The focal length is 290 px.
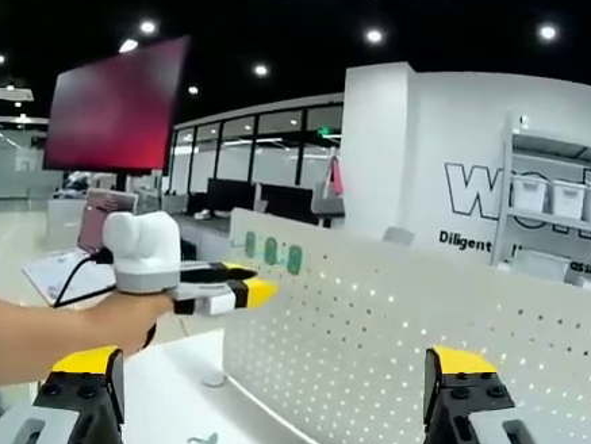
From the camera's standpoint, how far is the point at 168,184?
5861 mm

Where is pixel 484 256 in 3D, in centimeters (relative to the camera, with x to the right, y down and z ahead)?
(173.3, 31.4, 218.2)

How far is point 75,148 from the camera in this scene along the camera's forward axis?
0.651 meters

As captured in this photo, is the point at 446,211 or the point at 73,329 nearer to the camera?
the point at 73,329

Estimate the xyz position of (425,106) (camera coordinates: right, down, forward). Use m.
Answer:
(1.341, -1.164, 2.531)

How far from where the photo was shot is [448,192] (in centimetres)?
242.7

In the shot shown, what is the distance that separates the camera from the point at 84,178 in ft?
11.727

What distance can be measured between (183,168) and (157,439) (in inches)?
239.69

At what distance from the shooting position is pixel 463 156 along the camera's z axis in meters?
2.312

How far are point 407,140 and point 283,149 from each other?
231.7 centimetres

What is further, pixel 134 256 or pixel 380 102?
pixel 380 102

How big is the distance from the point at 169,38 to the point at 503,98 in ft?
9.144

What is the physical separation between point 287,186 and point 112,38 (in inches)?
128.18

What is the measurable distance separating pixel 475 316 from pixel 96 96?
96.4cm

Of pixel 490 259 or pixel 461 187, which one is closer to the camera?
pixel 490 259

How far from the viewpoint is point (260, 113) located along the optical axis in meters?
4.681

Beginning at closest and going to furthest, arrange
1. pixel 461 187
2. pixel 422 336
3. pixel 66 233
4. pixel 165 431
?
pixel 422 336
pixel 165 431
pixel 461 187
pixel 66 233

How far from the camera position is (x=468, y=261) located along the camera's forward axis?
258mm

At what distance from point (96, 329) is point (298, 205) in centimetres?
358.2

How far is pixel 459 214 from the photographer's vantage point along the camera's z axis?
2355mm

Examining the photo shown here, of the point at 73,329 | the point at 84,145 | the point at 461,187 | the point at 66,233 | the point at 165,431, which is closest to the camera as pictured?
the point at 73,329

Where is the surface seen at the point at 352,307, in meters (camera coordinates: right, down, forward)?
(0.074, 0.110, 0.353)

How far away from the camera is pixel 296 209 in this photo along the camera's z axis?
3773 mm
